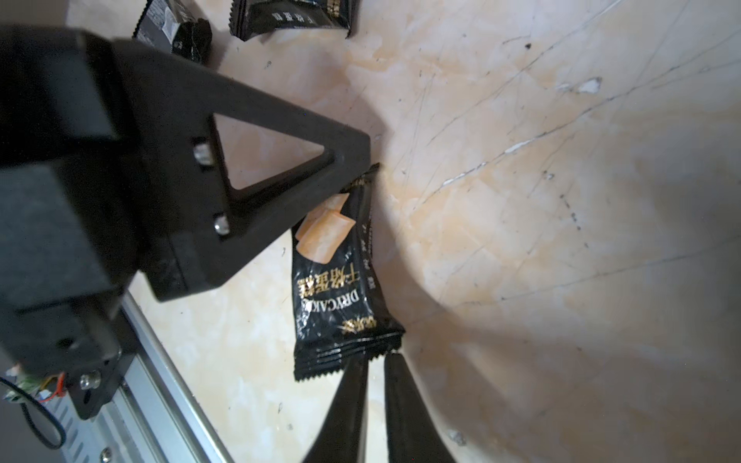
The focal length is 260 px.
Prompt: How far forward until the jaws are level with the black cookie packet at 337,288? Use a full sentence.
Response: The gripper's remaining advance to be level with the black cookie packet at 337,288 is 25 millimetres.

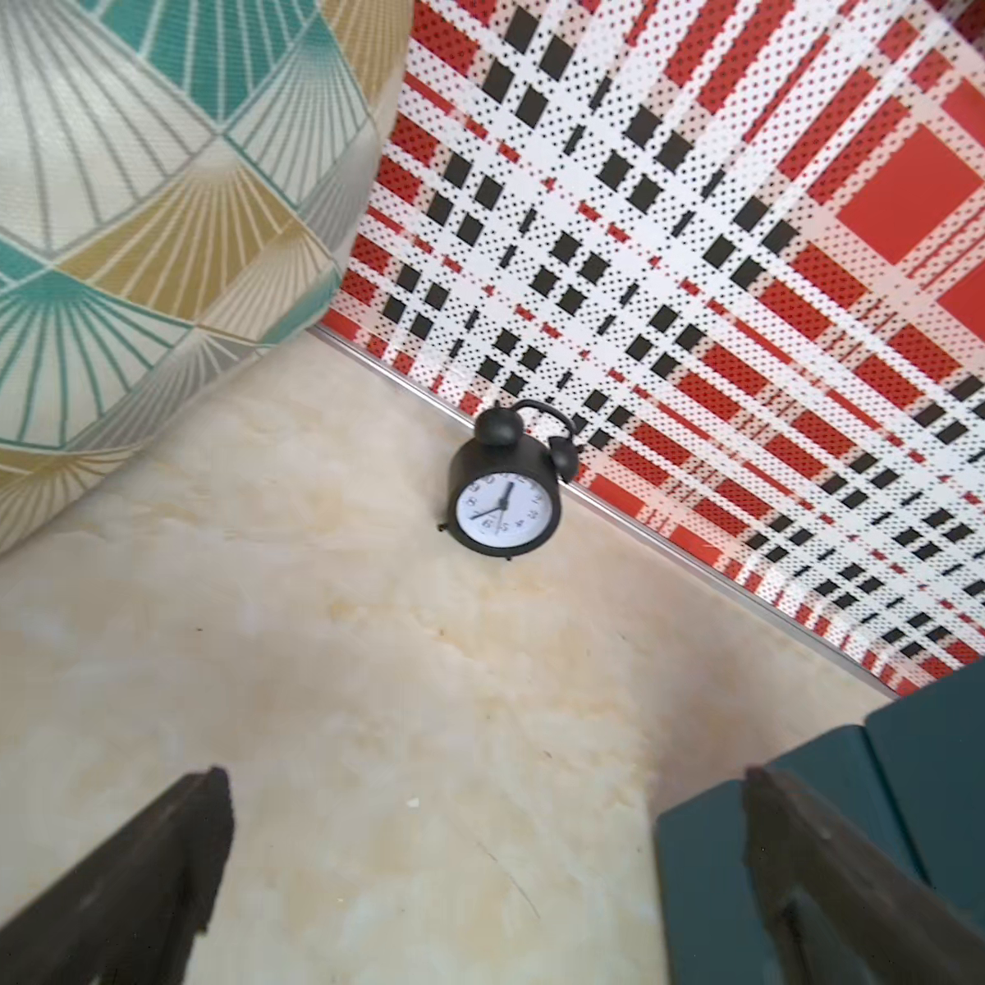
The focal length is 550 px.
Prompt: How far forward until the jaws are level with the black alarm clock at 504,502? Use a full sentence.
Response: The gripper's remaining advance to be level with the black alarm clock at 504,502 is 303 millimetres.

